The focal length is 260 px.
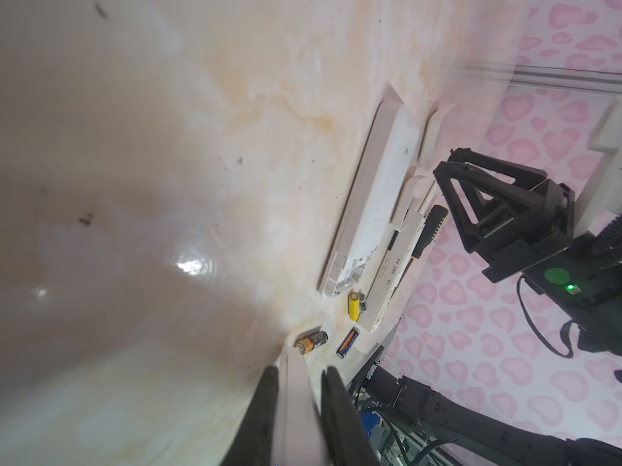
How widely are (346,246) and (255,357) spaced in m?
0.086

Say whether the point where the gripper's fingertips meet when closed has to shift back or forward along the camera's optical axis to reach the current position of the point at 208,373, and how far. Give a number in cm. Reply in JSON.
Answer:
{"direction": "forward", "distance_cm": 3.0}

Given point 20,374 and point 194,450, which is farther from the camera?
point 194,450

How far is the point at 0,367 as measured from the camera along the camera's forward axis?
2.23 inches

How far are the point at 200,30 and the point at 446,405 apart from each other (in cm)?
62.7

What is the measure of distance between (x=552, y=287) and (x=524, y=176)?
9.6 centimetres

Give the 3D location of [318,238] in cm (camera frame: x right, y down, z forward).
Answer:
(0.4, 0.3, 16.2)

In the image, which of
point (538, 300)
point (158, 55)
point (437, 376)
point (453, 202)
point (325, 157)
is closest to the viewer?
point (158, 55)

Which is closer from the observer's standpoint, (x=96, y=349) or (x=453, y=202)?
(x=96, y=349)

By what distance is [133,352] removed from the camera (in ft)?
0.277

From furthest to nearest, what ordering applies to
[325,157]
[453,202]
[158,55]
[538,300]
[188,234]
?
[538,300] > [453,202] > [325,157] > [188,234] > [158,55]

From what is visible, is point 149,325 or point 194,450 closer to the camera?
point 149,325

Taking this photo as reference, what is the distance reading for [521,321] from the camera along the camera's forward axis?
0.741 meters

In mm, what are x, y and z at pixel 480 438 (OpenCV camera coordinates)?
(274, 312, 436)

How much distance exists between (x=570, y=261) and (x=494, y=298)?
65.0 centimetres

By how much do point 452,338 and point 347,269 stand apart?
2.641 feet

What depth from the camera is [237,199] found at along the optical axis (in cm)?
9.6

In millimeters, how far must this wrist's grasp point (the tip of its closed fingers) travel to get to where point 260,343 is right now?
67

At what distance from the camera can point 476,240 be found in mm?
247

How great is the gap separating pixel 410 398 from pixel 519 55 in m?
0.803

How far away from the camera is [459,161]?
10.92 inches

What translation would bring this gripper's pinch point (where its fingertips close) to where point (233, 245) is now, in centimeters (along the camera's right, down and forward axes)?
(-2.6, -4.6, 1.0)

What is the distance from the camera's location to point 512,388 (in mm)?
752

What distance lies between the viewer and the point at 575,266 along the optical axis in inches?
8.68

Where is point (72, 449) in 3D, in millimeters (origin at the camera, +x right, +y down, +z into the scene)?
(-77, 65, 80)

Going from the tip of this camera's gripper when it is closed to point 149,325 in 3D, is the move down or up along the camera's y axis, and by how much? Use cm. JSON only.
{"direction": "up", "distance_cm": 2.2}

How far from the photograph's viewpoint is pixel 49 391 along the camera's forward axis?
6.8cm
